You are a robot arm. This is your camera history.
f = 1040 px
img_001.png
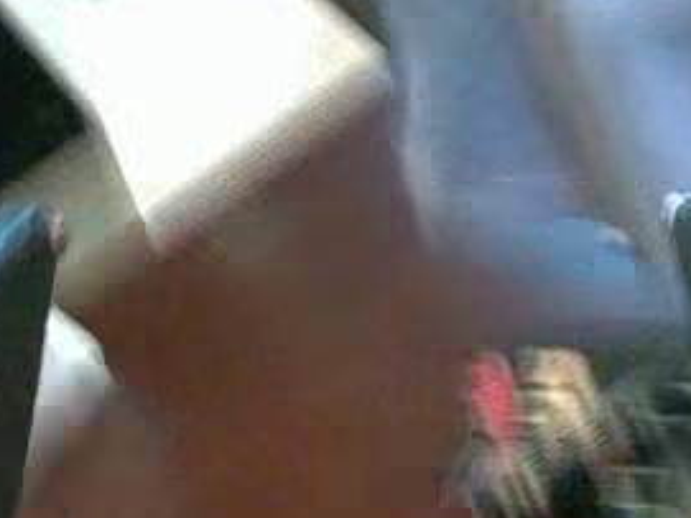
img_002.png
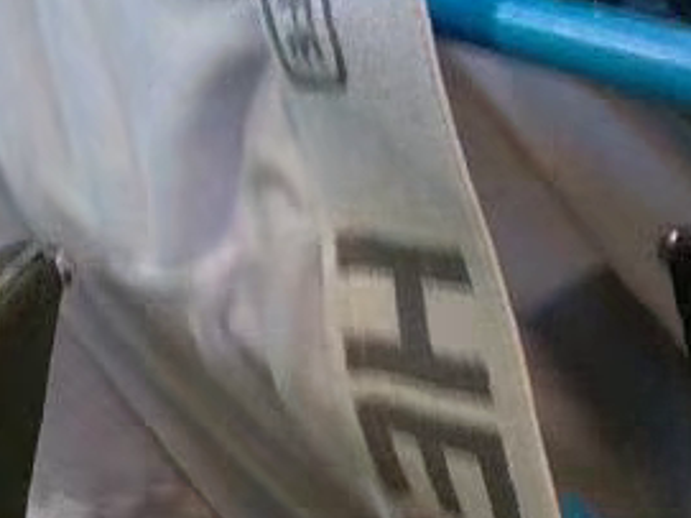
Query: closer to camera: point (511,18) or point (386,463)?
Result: Point (511,18).
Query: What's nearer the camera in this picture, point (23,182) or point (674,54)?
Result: Point (674,54).
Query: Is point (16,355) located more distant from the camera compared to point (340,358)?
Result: No.
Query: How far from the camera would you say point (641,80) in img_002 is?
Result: Approx. 4 inches.
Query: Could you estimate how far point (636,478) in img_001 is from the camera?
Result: Approx. 16 inches.
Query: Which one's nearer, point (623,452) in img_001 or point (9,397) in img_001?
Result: Point (9,397) in img_001.
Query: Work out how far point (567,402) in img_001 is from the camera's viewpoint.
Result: Approx. 18 inches.
